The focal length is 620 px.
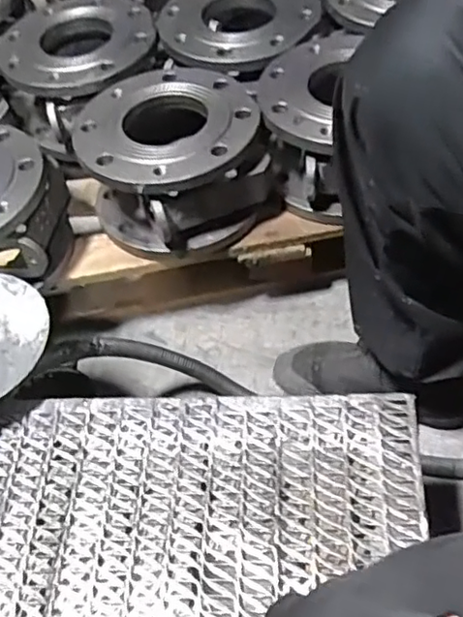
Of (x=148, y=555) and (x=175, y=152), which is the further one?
(x=175, y=152)

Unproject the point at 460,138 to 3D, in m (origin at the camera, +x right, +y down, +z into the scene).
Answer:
(0.140, -0.101, 0.393)

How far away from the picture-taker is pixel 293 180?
2.703 feet

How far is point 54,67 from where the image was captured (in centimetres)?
83.1

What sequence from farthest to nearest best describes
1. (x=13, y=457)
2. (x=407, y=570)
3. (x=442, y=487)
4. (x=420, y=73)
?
(x=442, y=487)
(x=13, y=457)
(x=420, y=73)
(x=407, y=570)

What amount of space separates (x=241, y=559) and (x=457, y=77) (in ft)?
1.174

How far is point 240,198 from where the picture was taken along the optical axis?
746 millimetres

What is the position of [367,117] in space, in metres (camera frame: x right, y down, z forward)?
(0.087, -0.120, 0.414)

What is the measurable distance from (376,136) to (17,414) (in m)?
0.386

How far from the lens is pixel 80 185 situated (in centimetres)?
86.2

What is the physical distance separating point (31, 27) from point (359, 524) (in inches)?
31.44

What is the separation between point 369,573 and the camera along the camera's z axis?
277 mm

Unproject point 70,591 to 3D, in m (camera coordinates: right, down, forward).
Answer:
(-0.125, 0.219, 0.455)

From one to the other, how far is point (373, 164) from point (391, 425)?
0.217 metres

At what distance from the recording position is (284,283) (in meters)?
0.896

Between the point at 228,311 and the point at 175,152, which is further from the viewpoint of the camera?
the point at 228,311

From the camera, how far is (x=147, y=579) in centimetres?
45.3

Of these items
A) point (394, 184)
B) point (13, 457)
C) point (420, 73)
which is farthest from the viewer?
point (13, 457)

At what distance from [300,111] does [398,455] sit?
0.424 metres

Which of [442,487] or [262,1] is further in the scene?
[262,1]

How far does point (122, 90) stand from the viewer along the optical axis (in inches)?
31.21

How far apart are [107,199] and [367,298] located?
375 mm

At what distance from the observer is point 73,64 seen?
32.80 inches
